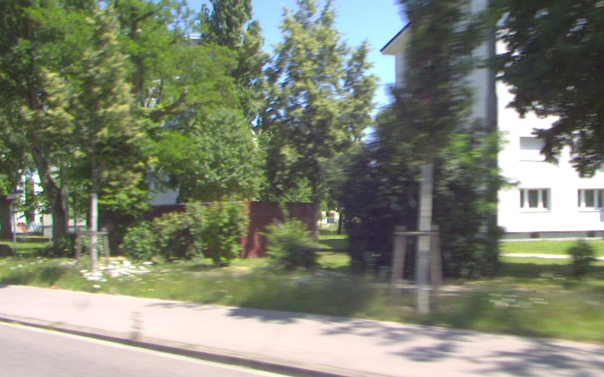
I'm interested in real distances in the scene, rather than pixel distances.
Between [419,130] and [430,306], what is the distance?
8.83 ft

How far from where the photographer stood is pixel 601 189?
29951 mm

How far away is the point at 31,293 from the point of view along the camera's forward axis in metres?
12.6

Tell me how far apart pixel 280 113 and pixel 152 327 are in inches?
676

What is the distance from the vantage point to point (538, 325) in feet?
22.4

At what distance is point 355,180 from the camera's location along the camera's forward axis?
14.2 meters

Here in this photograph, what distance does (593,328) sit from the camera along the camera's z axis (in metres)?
6.46

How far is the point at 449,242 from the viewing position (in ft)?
39.8

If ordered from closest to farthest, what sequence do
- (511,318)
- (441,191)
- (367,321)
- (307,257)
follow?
(511,318)
(367,321)
(441,191)
(307,257)

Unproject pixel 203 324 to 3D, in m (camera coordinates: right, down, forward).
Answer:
(-1.40, 1.89, 8.21)

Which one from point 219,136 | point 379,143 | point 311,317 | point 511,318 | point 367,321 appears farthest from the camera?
point 219,136

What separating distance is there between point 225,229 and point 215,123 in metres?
22.1

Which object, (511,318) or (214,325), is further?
(214,325)

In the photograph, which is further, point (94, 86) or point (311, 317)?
point (94, 86)

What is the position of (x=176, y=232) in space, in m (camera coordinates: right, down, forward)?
(-4.06, 1.41, 19.00)

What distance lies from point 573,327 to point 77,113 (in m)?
11.7

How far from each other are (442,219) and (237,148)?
22.5 m

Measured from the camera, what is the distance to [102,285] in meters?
12.6

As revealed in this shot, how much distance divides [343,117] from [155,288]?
14.0 meters

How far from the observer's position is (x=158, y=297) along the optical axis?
11.3 meters

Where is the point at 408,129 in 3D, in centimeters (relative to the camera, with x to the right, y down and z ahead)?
(170, -91, 887)

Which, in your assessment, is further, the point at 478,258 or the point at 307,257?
the point at 307,257

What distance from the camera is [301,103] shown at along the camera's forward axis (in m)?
25.5
